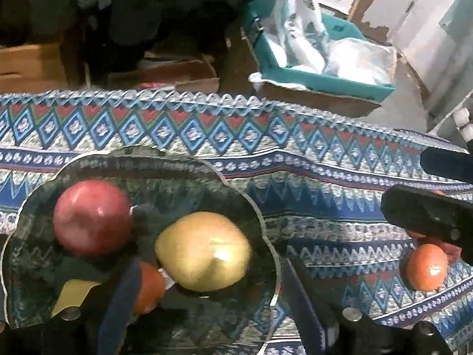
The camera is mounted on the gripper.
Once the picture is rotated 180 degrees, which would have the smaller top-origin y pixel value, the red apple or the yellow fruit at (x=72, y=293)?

The yellow fruit.

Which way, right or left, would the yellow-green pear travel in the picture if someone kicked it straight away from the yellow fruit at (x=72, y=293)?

Right.

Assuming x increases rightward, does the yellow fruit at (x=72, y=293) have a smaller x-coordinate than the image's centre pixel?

Yes.

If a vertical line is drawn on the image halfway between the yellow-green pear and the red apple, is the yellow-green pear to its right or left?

Right.

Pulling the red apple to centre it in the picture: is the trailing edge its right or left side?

Left.

